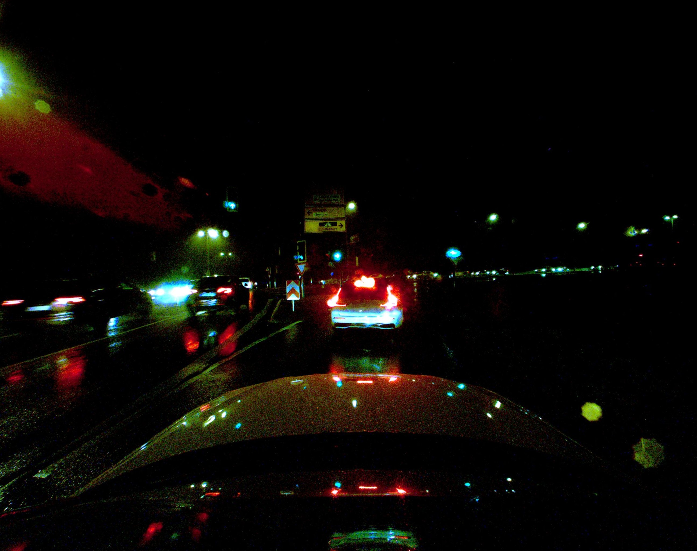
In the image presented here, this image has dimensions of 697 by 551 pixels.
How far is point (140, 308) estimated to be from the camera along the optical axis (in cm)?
1023

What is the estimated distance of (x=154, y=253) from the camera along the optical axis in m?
37.5

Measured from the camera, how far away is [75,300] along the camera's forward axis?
733cm

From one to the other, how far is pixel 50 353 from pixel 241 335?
148 inches

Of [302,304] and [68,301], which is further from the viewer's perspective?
[302,304]

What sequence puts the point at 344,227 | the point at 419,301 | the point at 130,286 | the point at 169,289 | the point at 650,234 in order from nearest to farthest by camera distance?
the point at 130,286 → the point at 169,289 → the point at 419,301 → the point at 344,227 → the point at 650,234

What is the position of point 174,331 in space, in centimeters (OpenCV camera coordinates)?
(-504, 161, 736)

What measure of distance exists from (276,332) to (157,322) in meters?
5.22

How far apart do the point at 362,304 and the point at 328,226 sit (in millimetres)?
10279

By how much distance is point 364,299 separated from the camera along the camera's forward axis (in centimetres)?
607

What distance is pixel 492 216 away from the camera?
4098 cm

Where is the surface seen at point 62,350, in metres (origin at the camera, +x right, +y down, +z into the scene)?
(-6.30, 1.64, 5.65)

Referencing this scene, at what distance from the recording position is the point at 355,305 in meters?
6.09

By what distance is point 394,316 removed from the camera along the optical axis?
6040 millimetres

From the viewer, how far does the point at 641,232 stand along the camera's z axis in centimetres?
2364

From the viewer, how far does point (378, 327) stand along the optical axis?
20.6ft

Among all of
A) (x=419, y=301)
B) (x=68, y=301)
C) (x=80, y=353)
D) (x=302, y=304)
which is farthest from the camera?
(x=419, y=301)

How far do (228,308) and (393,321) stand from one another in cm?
696

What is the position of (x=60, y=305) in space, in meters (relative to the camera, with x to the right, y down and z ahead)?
(-7.88, 0.84, 7.01)

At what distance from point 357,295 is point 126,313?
8.07 meters

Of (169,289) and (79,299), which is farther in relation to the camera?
(169,289)

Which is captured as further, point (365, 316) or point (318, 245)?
point (318, 245)

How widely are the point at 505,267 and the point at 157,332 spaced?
291 ft
